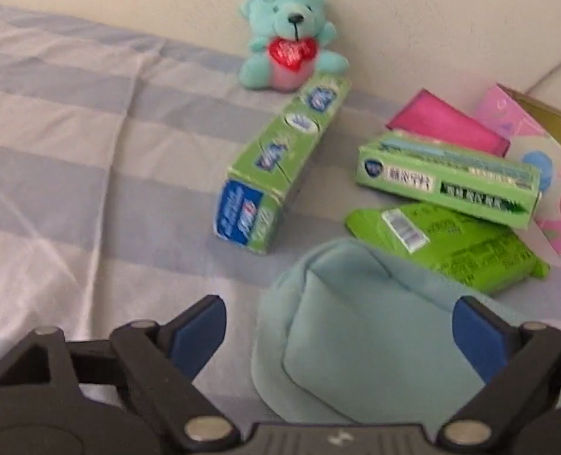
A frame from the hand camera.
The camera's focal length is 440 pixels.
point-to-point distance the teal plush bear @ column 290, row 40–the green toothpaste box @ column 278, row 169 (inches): 7.6
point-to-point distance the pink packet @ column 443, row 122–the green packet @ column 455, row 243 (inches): 6.3
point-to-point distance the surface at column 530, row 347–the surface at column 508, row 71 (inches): 19.3
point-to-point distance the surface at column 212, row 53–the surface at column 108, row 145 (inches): 8.2
